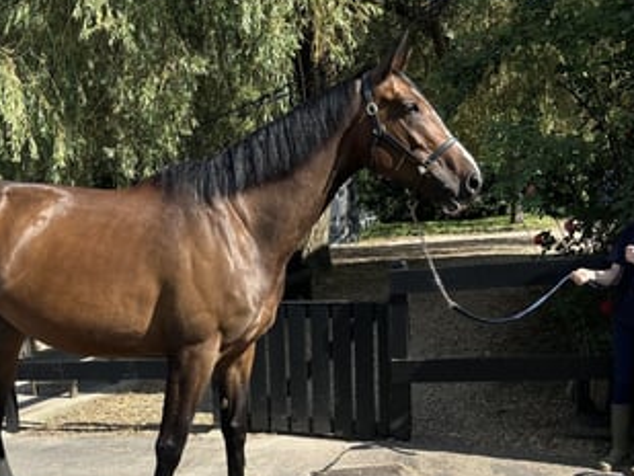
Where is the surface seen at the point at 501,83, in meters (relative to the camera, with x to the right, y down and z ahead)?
(1.84, -1.52, 9.35)

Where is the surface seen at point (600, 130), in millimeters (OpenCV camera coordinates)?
(1855, -679, 6137)

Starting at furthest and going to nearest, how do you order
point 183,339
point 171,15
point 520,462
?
point 171,15 > point 520,462 > point 183,339

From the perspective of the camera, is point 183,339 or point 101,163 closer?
point 183,339

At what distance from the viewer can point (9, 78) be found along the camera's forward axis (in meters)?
7.77

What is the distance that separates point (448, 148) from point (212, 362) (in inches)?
57.2

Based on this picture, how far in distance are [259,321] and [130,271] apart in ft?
2.14

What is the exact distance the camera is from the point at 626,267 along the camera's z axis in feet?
16.3

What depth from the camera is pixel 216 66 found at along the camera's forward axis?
27.5 feet

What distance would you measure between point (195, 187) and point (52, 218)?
0.71 metres

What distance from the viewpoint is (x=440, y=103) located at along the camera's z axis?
8.64 meters

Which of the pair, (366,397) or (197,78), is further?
(197,78)

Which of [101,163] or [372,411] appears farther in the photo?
[101,163]

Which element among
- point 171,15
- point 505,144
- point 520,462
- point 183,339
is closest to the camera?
point 183,339

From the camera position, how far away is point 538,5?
21.9 feet

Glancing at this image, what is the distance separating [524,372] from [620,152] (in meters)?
1.57

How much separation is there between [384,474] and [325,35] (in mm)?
4762

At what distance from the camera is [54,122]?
26.6 ft

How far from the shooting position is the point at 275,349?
6165 millimetres

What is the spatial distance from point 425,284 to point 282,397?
1.33m

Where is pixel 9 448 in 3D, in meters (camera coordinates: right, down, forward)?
(-2.33, 1.58, 6.16)

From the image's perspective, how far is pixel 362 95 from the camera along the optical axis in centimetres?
411

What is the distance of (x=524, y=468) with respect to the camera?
16.9 ft
